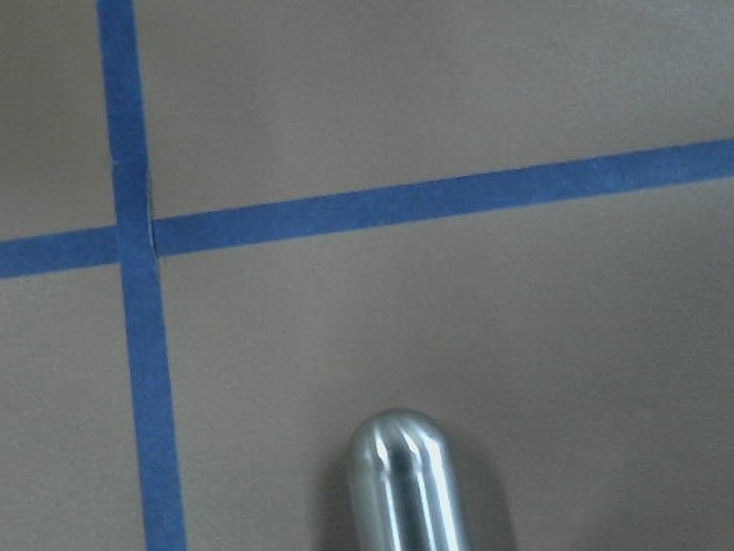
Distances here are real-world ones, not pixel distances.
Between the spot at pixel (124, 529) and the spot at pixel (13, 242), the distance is 0.079m.
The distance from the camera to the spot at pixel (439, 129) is 0.168m.
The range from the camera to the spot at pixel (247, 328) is 0.163m.
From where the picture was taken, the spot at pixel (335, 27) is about 0.173m away.
